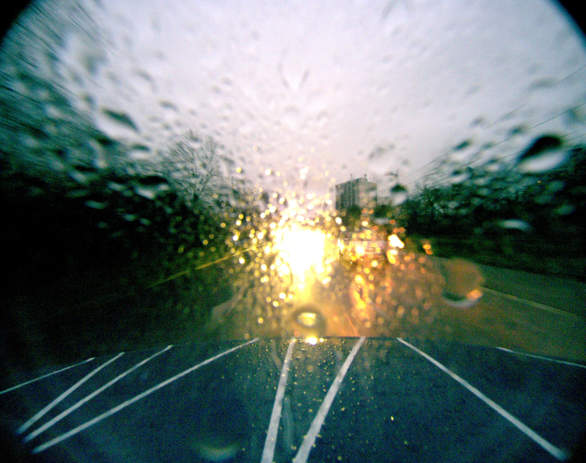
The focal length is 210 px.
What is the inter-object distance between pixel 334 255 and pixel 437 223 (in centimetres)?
5145

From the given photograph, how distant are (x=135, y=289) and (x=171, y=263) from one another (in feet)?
14.9

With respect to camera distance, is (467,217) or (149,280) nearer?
(149,280)

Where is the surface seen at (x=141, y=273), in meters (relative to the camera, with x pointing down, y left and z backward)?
(1.59, 6.13, -8.27)

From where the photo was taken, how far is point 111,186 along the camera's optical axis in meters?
15.0

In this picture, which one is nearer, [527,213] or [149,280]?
[149,280]

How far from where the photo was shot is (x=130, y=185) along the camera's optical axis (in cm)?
1368

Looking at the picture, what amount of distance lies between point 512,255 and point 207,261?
16.3 metres

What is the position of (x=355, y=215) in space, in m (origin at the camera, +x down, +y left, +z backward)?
(-2.78, -9.18, -30.92)

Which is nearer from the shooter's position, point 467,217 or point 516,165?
point 516,165

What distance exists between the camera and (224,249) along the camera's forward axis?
1863cm

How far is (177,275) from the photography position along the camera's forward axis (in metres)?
7.99

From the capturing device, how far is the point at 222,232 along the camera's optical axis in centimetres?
2333

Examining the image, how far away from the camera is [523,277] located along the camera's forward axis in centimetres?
660

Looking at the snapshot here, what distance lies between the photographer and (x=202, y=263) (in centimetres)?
1074

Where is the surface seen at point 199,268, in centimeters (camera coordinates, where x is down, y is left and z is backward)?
(158, 437, -946)

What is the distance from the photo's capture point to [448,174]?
11.4 meters

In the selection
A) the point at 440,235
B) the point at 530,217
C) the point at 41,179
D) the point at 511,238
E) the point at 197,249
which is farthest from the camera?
the point at 440,235

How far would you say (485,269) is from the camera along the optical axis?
8.15 meters

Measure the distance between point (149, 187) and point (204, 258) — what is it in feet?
25.4

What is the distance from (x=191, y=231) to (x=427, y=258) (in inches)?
799

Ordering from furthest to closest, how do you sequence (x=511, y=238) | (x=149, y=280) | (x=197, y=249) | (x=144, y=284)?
1. (x=511, y=238)
2. (x=197, y=249)
3. (x=149, y=280)
4. (x=144, y=284)

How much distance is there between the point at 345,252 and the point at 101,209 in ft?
50.5
